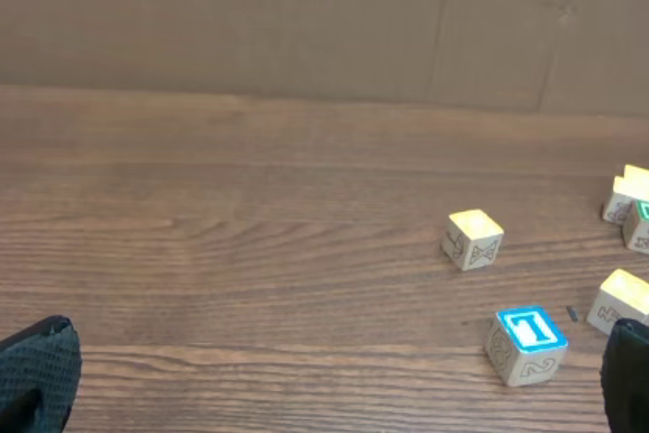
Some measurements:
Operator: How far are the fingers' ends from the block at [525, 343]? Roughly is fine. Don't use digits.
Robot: two hundred twenty millimetres
